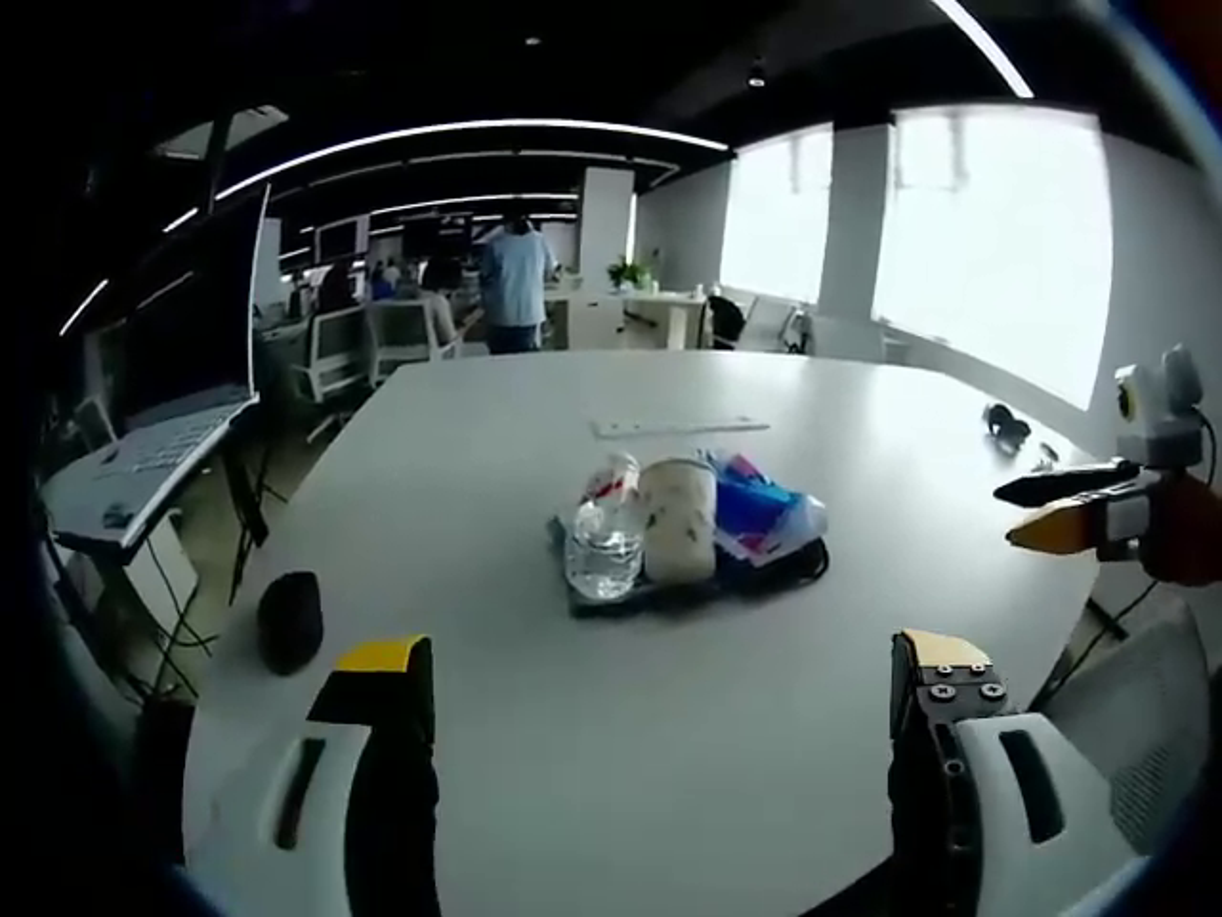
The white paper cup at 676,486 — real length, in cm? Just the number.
9.5
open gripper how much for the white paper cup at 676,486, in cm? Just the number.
5.0
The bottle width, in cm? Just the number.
5.8
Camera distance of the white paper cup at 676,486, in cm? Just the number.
30.5
